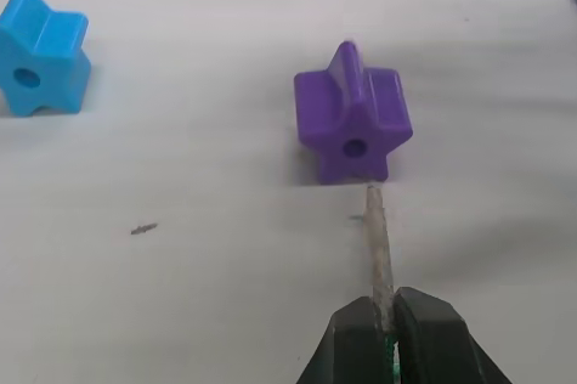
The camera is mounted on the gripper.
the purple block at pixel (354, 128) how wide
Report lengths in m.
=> I'd say 0.033 meters.
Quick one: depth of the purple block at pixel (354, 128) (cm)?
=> 13.3 centimeters.
